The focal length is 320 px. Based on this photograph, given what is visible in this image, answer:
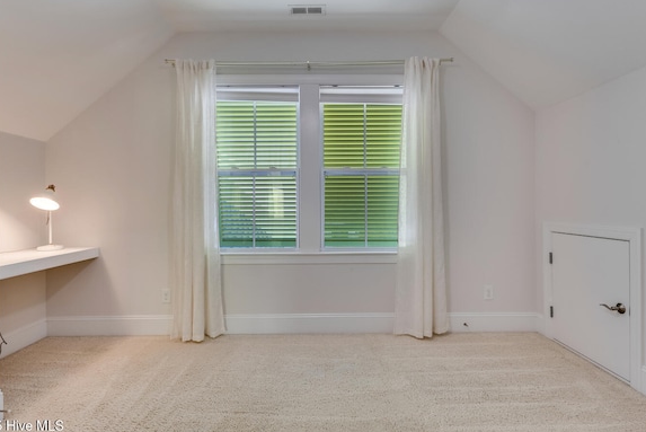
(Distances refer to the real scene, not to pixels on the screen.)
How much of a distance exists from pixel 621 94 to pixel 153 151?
3.50 meters

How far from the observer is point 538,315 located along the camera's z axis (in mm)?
2898

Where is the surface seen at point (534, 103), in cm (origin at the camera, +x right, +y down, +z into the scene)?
(183, -98, 277)

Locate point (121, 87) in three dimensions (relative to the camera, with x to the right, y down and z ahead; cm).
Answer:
(-177, -113, 277)

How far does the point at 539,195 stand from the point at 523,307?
3.30 feet

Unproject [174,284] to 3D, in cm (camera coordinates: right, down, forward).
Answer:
(-127, 58, 274)

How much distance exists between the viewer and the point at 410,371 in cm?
225

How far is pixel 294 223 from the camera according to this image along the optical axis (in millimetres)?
2993

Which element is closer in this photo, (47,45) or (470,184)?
(47,45)

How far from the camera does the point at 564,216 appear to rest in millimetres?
2575

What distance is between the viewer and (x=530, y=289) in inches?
115

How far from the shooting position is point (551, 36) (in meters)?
2.13

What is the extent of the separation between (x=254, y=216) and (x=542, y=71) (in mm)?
2611

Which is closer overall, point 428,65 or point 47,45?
point 47,45

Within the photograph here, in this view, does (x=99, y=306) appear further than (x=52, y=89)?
Yes

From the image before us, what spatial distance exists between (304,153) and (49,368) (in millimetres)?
2481

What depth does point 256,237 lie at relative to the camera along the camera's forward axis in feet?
9.80

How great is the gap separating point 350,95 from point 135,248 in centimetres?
237

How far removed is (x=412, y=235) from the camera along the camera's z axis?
277 centimetres

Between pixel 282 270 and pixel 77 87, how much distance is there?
224 centimetres

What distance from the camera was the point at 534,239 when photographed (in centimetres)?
290
